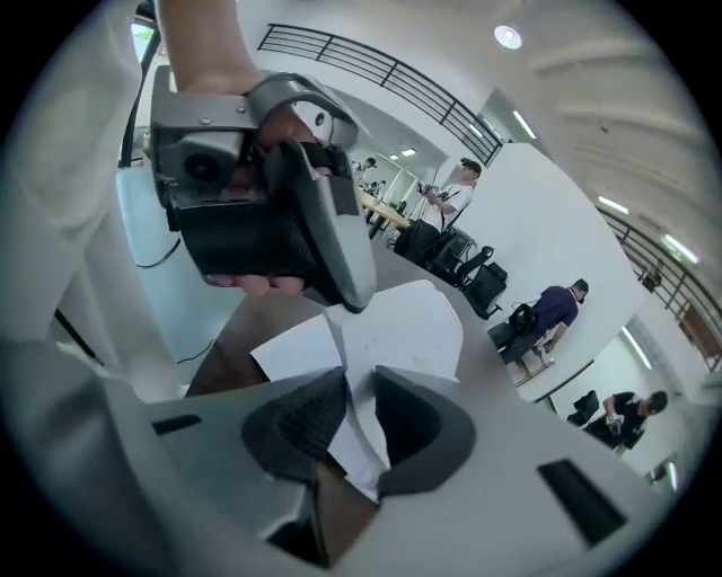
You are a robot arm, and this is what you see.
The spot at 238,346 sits 17.3 centimeters from the camera.
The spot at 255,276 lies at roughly 10.9 centimeters from the camera.
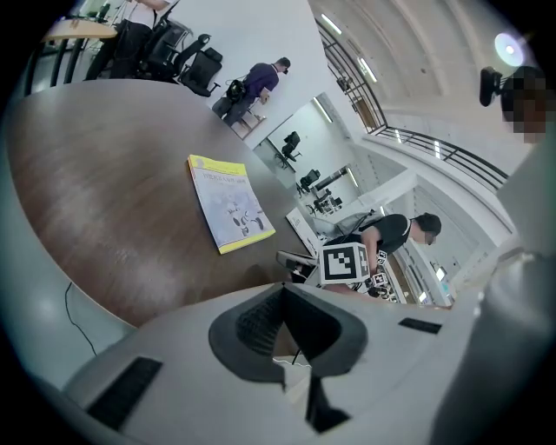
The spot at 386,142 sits 238.1 centimeters from the camera.
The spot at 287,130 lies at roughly 404.6 centimeters from the camera.
